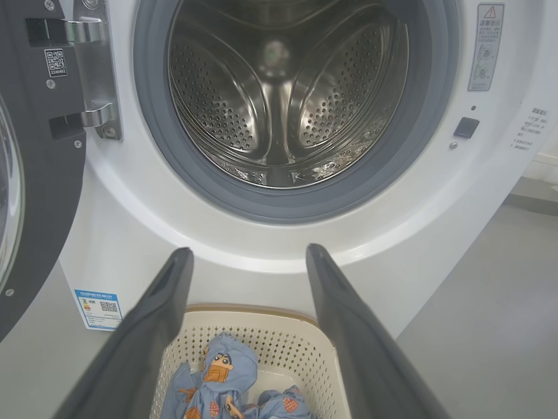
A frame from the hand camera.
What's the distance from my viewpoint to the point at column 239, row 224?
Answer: 38.9 cm
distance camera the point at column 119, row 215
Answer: 34.3 cm
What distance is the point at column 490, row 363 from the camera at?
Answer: 63.0 cm
